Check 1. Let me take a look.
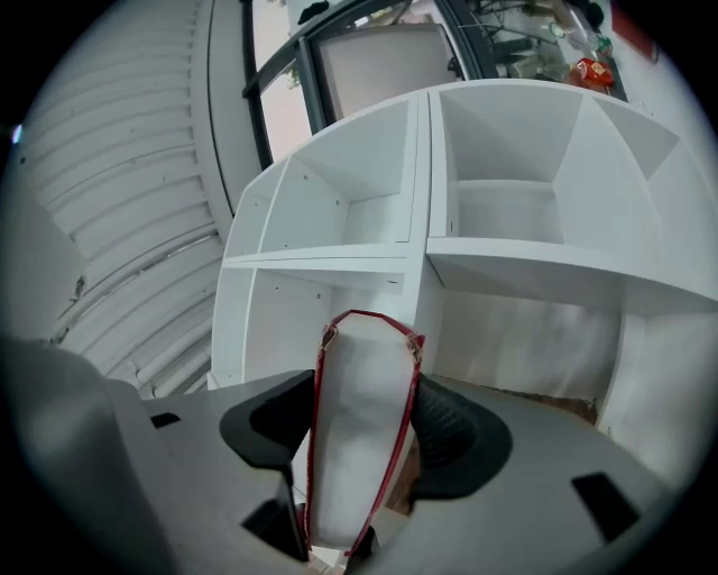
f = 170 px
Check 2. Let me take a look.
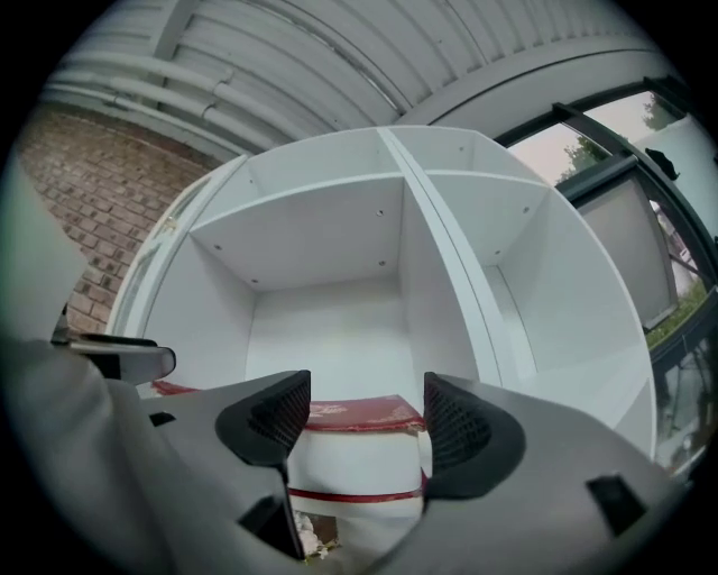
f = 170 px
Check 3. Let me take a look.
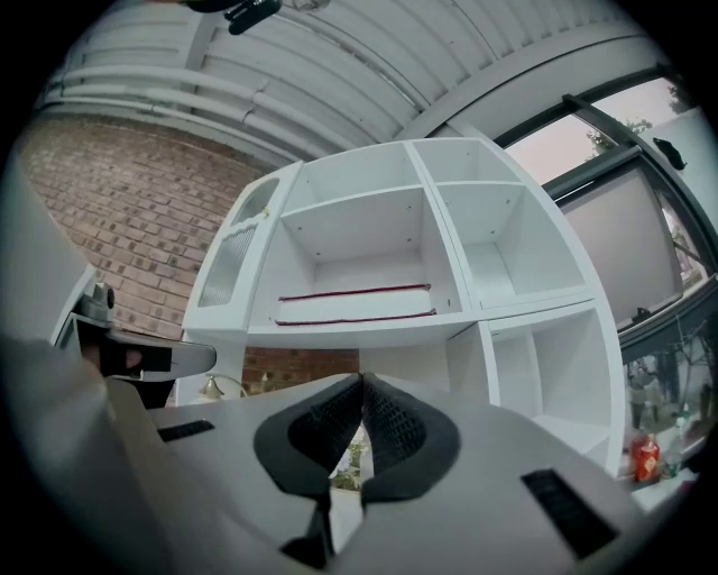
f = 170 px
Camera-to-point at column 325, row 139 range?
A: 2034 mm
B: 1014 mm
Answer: B: 1014 mm
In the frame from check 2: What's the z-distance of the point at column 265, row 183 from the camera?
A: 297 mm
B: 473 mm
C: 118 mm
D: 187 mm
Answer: B: 473 mm
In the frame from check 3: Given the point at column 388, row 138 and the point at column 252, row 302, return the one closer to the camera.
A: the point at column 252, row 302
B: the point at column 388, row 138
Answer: A: the point at column 252, row 302
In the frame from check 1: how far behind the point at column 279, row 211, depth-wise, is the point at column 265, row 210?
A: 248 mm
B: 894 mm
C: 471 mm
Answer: A: 248 mm
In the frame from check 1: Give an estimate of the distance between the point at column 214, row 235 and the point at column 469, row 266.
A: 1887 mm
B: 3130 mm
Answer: A: 1887 mm
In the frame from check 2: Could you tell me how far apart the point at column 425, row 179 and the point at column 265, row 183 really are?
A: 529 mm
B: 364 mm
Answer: A: 529 mm
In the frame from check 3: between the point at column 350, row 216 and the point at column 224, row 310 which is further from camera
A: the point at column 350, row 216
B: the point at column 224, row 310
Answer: A: the point at column 350, row 216
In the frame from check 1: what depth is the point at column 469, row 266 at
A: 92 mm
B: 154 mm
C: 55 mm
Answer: B: 154 mm
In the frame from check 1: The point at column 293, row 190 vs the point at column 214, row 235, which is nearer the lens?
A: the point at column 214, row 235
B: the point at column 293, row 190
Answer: B: the point at column 293, row 190
